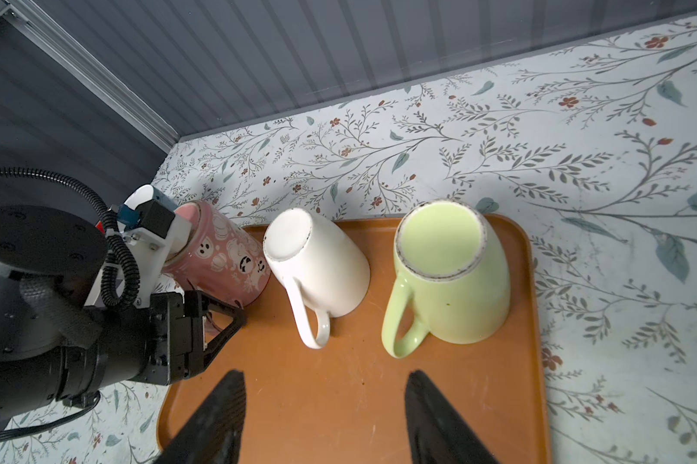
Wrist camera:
The gap between the jaw tips and the mug at (319,265) is about 6.2 inches.
In its own frame, the gripper should go toward the orange tray at (324,432) by 0.2 inches to the left and 7.3 inches down.
The distance between the camera and the orange tray at (324,432) comes out to 10.2 inches.
